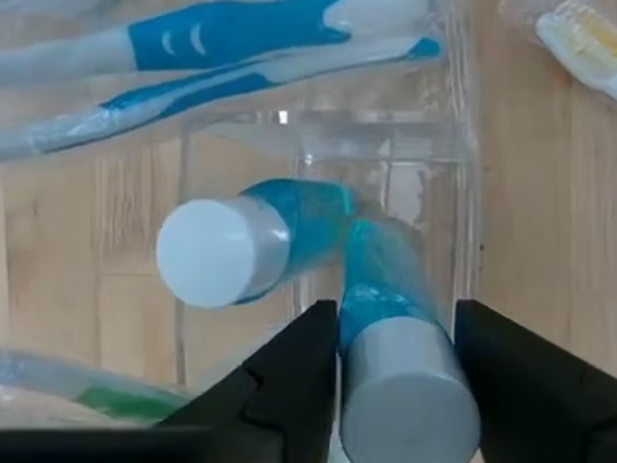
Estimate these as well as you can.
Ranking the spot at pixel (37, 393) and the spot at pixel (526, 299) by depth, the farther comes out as the spot at pixel (37, 393).
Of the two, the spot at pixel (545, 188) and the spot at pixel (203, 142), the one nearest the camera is the spot at pixel (545, 188).
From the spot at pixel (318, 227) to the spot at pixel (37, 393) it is 164 millimetres.
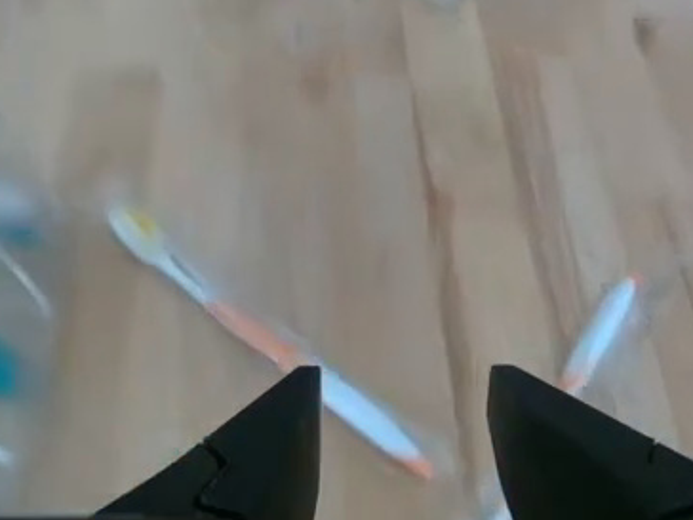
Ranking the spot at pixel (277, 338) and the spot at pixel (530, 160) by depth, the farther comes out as the spot at pixel (530, 160).
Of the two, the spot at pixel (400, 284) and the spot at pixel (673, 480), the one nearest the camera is the spot at pixel (673, 480).
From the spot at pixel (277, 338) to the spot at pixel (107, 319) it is 74 millimetres.
